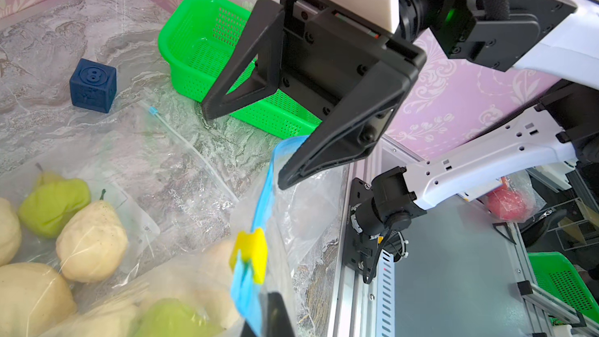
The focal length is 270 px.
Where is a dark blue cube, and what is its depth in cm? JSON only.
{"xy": [92, 82], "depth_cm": 43.6}
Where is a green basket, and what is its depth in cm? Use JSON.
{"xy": [201, 33], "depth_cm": 65.9}
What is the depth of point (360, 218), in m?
0.54
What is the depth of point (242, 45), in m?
0.17
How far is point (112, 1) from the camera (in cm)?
62.5
